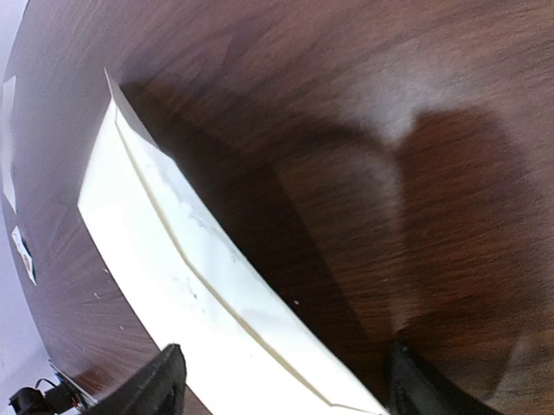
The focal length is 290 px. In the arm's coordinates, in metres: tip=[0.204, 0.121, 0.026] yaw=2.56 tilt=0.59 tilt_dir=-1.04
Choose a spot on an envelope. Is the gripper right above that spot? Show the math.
Envelope: at (196, 294)
Spot straight below the gripper: (310, 336)
Error right in the picture ≈ -0.060 m
Error up in the picture ≈ 0.004 m
Picture right, in the arm's axes = (cos(yaw), sin(yaw)) = (cos(2.56), sin(2.56)) = (-0.836, 0.549)
Picture up, in the arm's axes = (-sin(yaw), cos(yaw)) = (-0.549, -0.836)
Move = error right × picture right + error up × picture up = -0.060 × (-0.836, 0.549) + 0.004 × (-0.549, -0.836) = (0.048, -0.036) m
Target = tip + move = (0.204, 0.121) + (0.048, -0.036) = (0.252, 0.085) m
Length of the move = √(0.048² + (-0.036)²) = 0.060 m
Lined up (within 0.02 m)? 0.060 ≥ 0.02, so no
